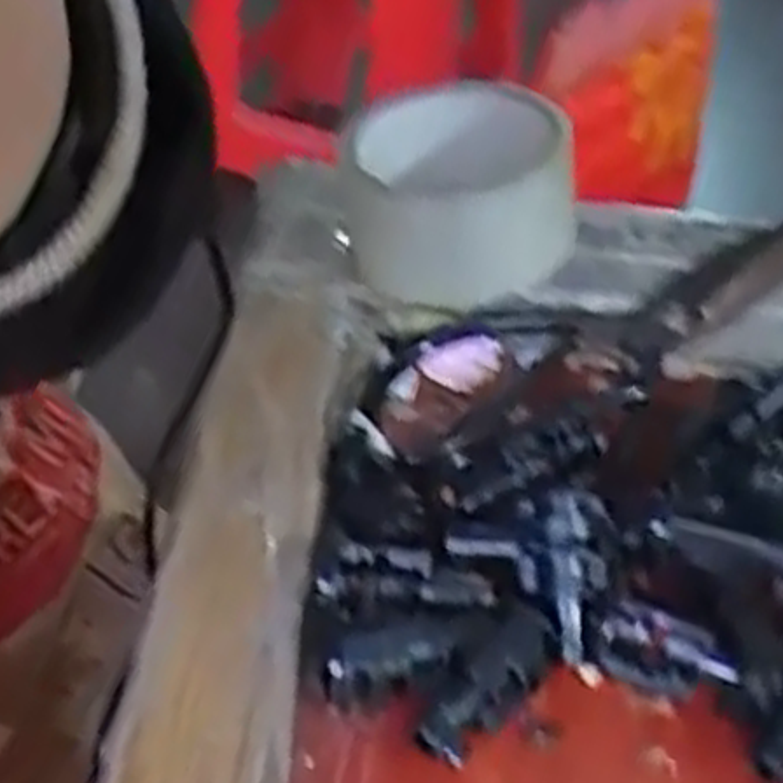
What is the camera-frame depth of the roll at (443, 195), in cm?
50.9
